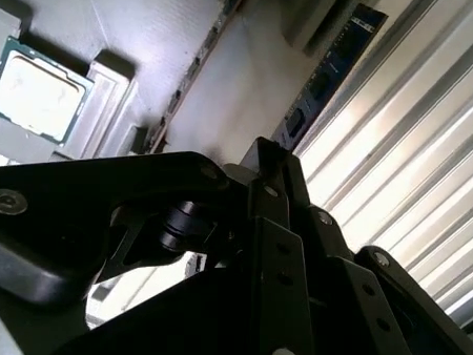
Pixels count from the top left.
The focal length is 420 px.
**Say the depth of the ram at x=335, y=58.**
About 14.6 cm

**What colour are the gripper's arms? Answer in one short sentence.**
The gripper's arms are black.

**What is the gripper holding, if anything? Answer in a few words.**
Nothing that can be seen

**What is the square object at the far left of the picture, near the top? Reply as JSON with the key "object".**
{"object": "computer processor (CPU)"}

